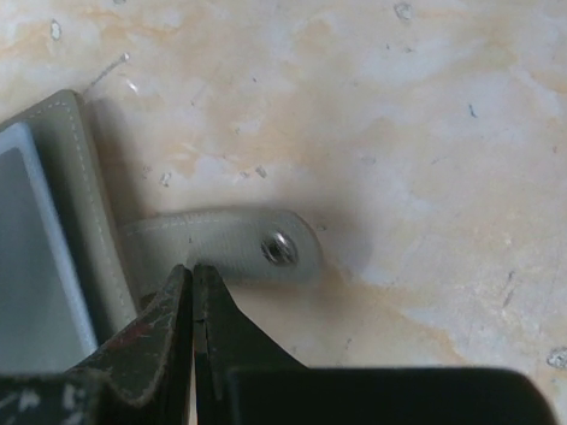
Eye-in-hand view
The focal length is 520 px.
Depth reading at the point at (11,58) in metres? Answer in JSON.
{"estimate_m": 0.154}
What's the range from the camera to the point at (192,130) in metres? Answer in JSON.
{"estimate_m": 0.148}
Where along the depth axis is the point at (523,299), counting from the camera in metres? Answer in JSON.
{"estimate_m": 0.140}
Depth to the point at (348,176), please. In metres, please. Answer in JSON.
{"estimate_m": 0.143}
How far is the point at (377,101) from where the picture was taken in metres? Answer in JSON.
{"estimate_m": 0.140}
